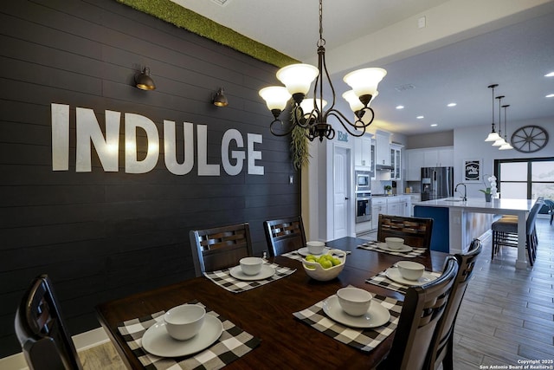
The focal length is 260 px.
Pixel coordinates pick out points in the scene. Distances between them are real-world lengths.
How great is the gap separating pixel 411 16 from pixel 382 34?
0.32 m

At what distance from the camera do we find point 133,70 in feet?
7.46

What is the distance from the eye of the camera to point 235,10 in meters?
2.59

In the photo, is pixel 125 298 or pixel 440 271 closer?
pixel 125 298

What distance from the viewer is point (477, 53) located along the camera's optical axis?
10.7 feet

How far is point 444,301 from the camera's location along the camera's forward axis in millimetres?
836

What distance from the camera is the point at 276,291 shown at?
50.1 inches

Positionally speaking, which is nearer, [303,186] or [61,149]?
[61,149]

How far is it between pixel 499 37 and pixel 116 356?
4.81 meters

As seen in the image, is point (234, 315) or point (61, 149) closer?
point (234, 315)

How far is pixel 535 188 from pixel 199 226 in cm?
909

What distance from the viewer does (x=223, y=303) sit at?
3.78 feet

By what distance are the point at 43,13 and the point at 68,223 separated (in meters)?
1.52

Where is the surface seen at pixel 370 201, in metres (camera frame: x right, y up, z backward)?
(2.17, -0.38, -6.05)

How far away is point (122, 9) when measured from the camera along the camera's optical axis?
222 cm

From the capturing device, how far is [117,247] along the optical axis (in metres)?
2.18

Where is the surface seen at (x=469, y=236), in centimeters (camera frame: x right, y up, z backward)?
(335, -89, -452)

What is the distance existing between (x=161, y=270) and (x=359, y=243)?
1823mm

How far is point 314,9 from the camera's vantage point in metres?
2.54

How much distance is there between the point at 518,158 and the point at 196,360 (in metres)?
9.36

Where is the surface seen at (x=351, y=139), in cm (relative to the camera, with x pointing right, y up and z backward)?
(152, 91, -527)

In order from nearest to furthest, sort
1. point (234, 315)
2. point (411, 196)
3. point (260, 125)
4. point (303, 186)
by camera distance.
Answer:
point (234, 315) → point (260, 125) → point (303, 186) → point (411, 196)

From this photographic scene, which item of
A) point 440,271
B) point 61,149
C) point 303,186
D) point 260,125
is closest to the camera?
point 440,271
